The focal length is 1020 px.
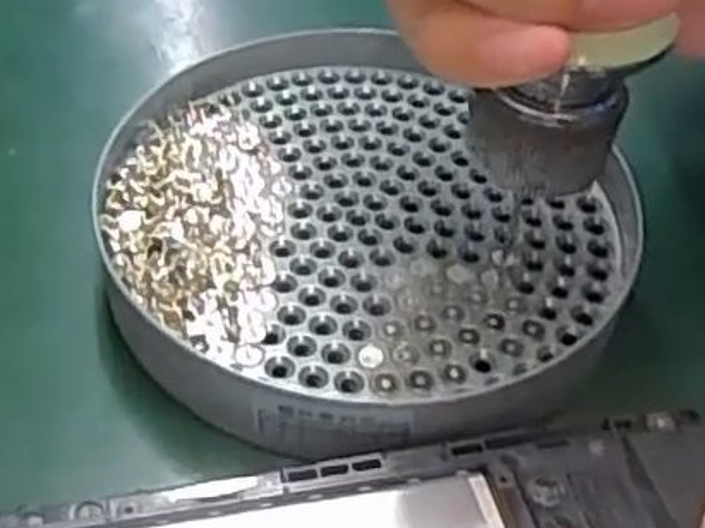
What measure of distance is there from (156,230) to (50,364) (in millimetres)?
36

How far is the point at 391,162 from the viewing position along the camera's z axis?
24.1 centimetres

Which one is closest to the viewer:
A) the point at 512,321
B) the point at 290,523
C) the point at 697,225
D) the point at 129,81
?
the point at 290,523

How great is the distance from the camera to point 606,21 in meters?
0.155

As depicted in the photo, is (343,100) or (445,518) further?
(343,100)

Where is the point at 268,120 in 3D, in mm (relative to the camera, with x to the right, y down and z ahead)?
(-21, -35, 249)

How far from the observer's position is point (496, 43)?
15.7 centimetres

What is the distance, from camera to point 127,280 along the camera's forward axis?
0.204 metres

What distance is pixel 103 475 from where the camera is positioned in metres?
0.190

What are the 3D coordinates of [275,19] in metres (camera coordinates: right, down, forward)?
(-0.023, -0.072, 0.298)

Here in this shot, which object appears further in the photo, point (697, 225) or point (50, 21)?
point (50, 21)

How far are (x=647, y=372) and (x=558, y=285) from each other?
0.080ft

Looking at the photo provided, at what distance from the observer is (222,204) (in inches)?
8.84

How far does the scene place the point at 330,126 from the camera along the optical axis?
0.248 m

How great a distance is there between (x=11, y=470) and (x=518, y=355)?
0.327ft

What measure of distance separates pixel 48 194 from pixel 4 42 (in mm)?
66

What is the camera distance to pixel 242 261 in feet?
0.702

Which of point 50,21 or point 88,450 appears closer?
point 88,450

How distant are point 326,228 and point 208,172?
3.1cm

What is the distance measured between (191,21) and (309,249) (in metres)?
0.108

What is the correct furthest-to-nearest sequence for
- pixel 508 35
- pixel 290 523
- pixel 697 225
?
pixel 697 225 → pixel 290 523 → pixel 508 35

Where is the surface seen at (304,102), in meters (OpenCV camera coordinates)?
(-0.012, -0.040, 0.255)

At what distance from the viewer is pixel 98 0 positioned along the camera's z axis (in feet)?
0.988
